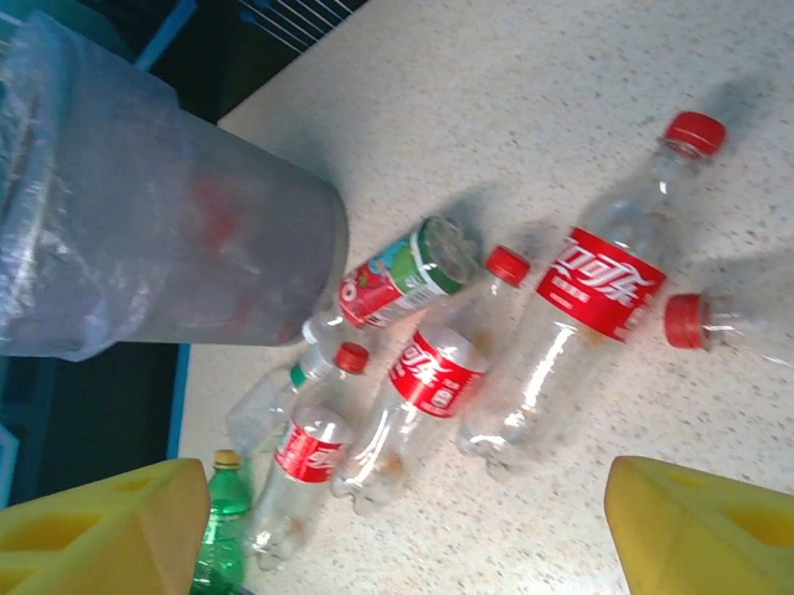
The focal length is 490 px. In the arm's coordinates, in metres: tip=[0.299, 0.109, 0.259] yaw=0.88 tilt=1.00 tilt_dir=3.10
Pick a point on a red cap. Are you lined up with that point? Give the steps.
Red cap: pixel (509, 265)
Going straight down, the gripper lands at: (715, 451)
Error right in the picture ≈ -0.096 m
Error up in the picture ≈ 0.123 m
Picture right, in the arm's axes = (cos(yaw), sin(yaw)) = (cos(0.88), sin(0.88)) = (0.637, 0.771)
Picture up, in the arm's axes = (-sin(yaw), cos(yaw)) = (-0.771, 0.637)
Move = error right × picture right + error up × picture up = -0.096 × (0.637, 0.771) + 0.123 × (-0.771, 0.637) = (-0.156, 0.004) m
Target = tip + move = (0.299, 0.109) + (-0.156, 0.004) = (0.143, 0.113) m
Distance to move = √((-0.156)² + 0.004²) = 0.156 m
Lined up (within 0.02 m)? 0.156 ≥ 0.02, so no
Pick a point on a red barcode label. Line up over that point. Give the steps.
Red barcode label: pixel (599, 284)
Going straight down, the gripper lands at: (715, 451)
Error right in the picture ≈ -0.029 m
Error up in the picture ≈ 0.090 m
Picture right, in the arm's axes = (cos(yaw), sin(yaw)) = (cos(0.88), sin(0.88)) = (0.637, 0.771)
Picture up, in the arm's axes = (-sin(yaw), cos(yaw)) = (-0.771, 0.637)
Move = error right × picture right + error up × picture up = -0.029 × (0.637, 0.771) + 0.090 × (-0.771, 0.637) = (-0.088, 0.035) m
Target = tip + move = (0.299, 0.109) + (-0.088, 0.035) = (0.211, 0.144) m
Distance to move = √((-0.088)² + 0.035²) = 0.095 m
Already lined up (within 0.02 m)? 0.095 ≥ 0.02, so no
